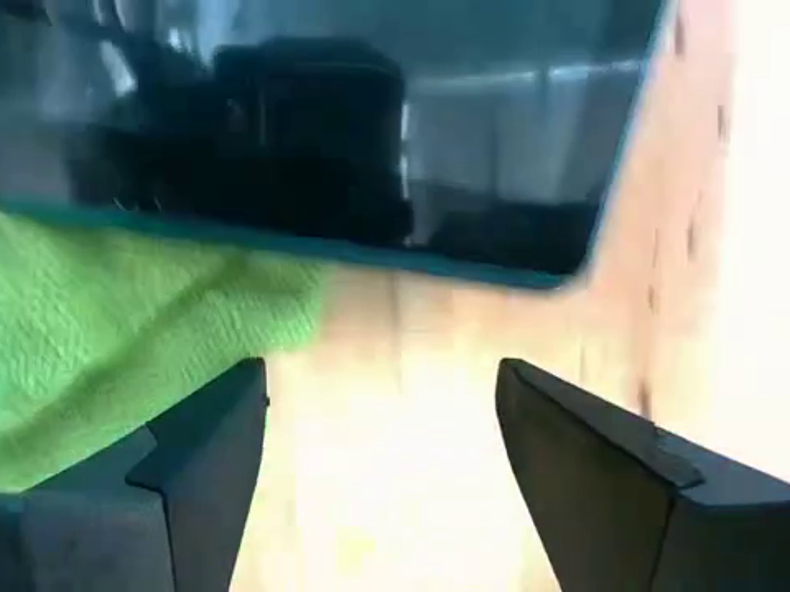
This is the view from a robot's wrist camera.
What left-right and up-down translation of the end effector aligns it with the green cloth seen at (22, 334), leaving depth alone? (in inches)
left 3.3 in, up 0.2 in
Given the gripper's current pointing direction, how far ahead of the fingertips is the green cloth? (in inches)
approximately 0.4 in
